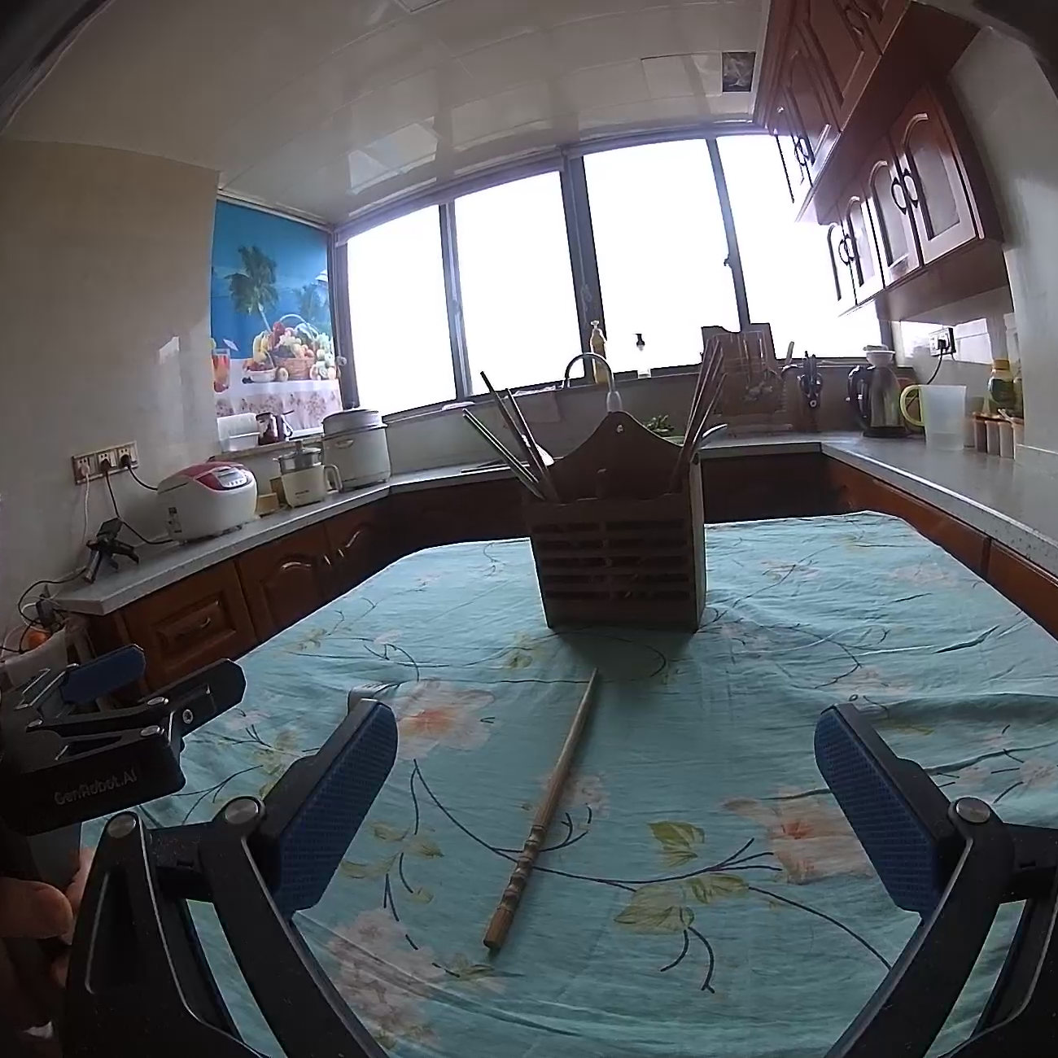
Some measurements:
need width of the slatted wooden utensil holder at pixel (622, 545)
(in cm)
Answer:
Maybe 14.3 cm.
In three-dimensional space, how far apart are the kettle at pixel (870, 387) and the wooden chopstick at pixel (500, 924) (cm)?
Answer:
My estimate is 149.7 cm.
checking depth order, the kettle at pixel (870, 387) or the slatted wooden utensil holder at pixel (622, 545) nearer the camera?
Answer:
Pretty sure it's the slatted wooden utensil holder.
